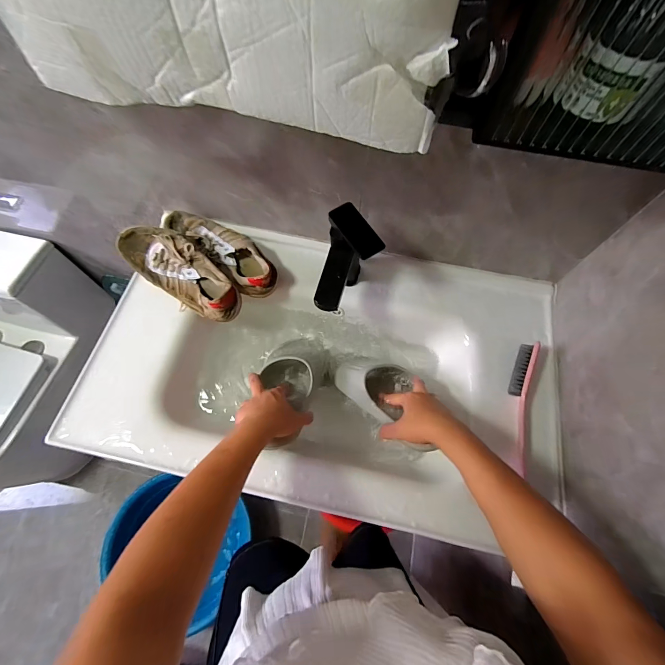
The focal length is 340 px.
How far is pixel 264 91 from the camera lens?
30.9 centimetres

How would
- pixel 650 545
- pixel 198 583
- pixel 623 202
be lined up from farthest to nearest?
pixel 623 202, pixel 650 545, pixel 198 583

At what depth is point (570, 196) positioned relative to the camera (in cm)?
49.2

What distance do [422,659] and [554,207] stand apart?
57.4 centimetres

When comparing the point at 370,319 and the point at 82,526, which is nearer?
the point at 370,319

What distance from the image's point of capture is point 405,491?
0.50 meters

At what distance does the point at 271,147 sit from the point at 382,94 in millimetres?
277

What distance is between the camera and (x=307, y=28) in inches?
9.87

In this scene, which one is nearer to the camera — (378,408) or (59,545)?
(378,408)

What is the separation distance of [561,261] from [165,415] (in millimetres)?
755

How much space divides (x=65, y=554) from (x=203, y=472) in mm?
1384

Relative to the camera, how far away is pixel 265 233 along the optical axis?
2.222ft

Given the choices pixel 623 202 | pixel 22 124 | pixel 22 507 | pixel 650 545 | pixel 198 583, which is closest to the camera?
pixel 198 583

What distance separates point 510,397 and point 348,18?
552mm

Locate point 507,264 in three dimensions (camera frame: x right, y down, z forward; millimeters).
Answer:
(333, -129, 637)

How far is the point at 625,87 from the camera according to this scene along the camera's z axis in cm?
27.6

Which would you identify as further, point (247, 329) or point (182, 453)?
point (247, 329)

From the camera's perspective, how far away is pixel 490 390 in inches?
23.04

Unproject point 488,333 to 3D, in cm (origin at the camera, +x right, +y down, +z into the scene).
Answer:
(28.5, 0.2, 61.3)

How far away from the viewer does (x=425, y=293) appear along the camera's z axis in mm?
655

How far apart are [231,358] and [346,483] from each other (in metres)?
0.33

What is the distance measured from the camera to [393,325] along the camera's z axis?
26.65 inches

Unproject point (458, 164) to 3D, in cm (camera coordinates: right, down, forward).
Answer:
(17.5, -23.3, 46.6)
